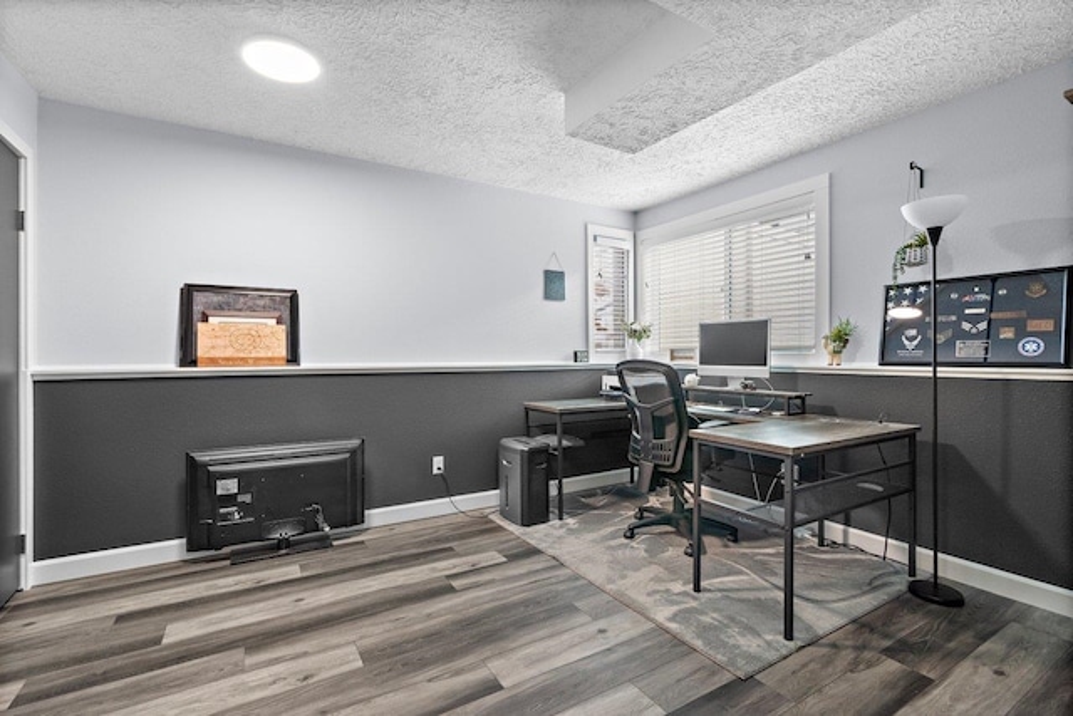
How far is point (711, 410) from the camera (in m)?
3.14
